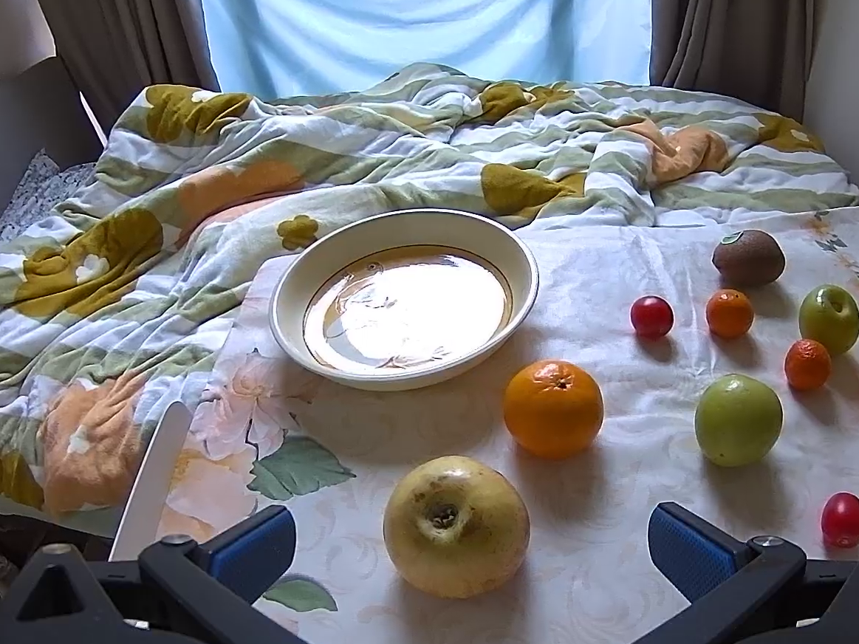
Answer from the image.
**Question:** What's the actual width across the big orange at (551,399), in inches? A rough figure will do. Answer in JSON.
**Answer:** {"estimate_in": 2}

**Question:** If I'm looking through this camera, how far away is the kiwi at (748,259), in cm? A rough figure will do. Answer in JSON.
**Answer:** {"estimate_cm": 40}

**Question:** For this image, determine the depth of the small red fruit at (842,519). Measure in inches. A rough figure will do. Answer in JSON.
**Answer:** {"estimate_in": 10}

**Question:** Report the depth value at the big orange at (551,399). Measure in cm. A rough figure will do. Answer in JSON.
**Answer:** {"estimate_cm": 30}

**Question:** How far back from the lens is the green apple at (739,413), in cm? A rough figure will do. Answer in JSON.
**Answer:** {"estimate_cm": 28}

